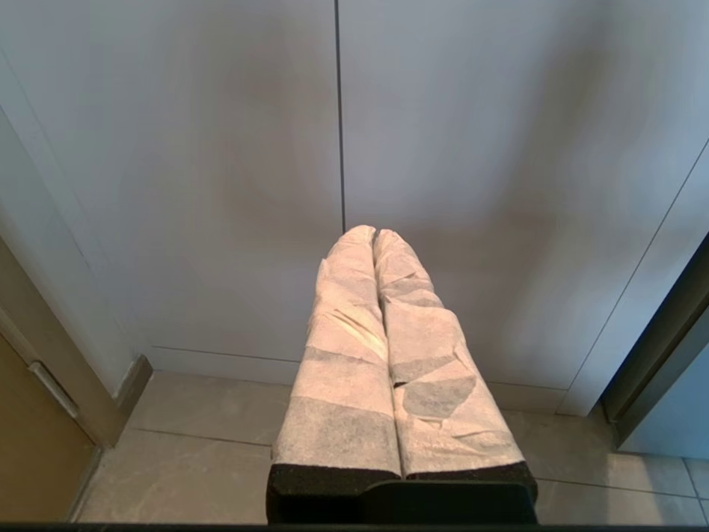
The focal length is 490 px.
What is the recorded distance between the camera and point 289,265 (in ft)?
2.863

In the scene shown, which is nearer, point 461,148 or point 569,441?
point 461,148

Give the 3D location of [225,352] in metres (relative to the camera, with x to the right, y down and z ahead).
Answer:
(-0.295, 0.197, 1.098)

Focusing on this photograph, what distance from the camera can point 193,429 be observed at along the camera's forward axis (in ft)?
3.555

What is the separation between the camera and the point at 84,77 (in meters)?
0.644

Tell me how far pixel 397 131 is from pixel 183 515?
0.832 meters

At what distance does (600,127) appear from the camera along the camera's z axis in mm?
639

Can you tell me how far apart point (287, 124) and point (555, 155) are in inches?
14.35

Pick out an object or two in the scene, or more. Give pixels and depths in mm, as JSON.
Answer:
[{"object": "cabinet doors", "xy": [330, 149], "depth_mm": 698}]

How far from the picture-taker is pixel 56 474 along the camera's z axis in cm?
86.8

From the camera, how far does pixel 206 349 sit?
1.099 meters

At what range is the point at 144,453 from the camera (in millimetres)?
1037

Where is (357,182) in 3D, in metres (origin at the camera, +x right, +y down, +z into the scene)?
(0.002, -0.125, 0.734)

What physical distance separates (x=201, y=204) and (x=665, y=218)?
70.0 cm

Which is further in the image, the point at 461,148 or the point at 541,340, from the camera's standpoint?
the point at 541,340

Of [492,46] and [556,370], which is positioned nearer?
[492,46]

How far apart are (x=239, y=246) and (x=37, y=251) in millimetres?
323

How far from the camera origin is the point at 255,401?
1.136 metres
